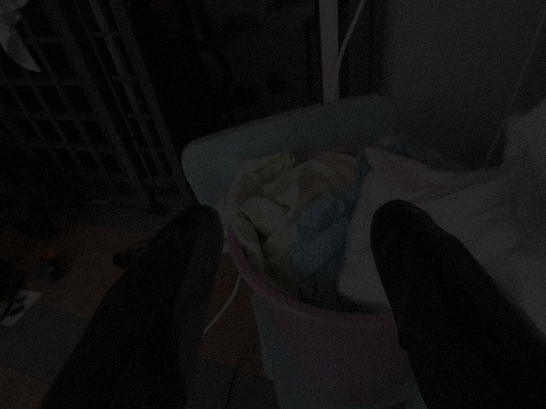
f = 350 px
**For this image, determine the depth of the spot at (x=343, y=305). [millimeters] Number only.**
383

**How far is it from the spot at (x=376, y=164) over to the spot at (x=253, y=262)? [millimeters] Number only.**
189

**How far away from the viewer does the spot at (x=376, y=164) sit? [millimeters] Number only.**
424

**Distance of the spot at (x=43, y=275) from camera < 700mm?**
no

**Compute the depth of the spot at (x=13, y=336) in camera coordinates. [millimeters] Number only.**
1074

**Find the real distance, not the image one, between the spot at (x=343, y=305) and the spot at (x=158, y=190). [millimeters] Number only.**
1202

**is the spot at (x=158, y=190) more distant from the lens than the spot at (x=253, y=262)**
yes

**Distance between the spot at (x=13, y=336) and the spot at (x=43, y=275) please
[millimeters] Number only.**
208

